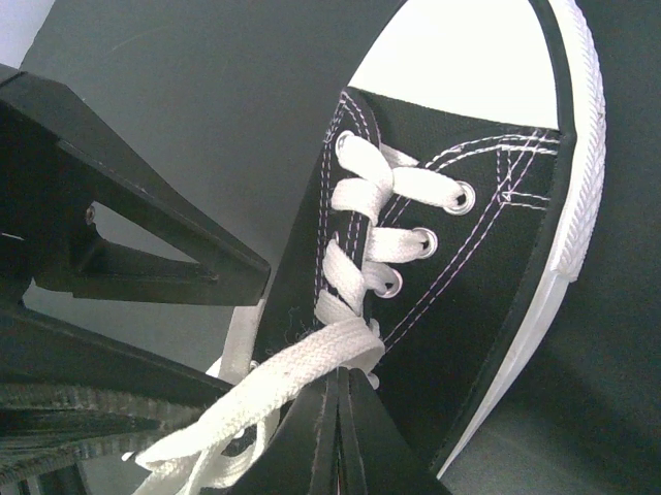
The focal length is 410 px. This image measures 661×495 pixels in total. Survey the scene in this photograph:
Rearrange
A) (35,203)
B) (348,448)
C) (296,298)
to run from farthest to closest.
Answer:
(296,298) > (35,203) > (348,448)

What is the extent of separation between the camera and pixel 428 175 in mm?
113

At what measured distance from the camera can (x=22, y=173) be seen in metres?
0.100

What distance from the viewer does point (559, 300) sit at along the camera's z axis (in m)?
0.112

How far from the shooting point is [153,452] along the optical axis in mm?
89

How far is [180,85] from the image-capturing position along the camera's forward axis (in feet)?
0.834

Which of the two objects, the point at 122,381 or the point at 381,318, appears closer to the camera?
the point at 122,381

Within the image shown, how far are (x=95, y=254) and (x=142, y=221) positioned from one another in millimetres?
36

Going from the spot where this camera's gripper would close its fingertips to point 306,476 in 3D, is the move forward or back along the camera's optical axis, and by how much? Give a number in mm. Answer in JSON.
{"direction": "back", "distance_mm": 40}

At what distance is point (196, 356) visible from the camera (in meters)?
0.200

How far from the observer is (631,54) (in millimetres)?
127

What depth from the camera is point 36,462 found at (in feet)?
0.281

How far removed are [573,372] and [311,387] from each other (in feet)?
0.280

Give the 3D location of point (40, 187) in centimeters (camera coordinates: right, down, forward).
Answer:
(-7.3, -1.6, 10.2)

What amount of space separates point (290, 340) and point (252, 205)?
92mm

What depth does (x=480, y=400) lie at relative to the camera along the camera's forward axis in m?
0.108

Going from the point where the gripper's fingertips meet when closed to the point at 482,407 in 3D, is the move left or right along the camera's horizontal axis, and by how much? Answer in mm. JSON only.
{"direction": "right", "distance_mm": 40}

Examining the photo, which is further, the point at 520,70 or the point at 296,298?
the point at 296,298

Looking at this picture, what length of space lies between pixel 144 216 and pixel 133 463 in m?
0.167

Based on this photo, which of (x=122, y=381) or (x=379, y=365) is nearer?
(x=122, y=381)

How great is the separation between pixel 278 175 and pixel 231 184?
0.031 meters

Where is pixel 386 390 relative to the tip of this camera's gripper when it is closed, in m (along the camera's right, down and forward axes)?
(0.015, 0.009, 0.025)

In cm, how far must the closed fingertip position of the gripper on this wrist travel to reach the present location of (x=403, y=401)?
3.1

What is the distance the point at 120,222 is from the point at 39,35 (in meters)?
0.294

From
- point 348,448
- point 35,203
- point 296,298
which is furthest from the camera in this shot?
point 296,298

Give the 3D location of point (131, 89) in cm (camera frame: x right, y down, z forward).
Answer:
(-13.9, -11.4, 28.6)

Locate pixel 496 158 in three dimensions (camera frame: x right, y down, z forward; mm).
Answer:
(46, -24, 108)
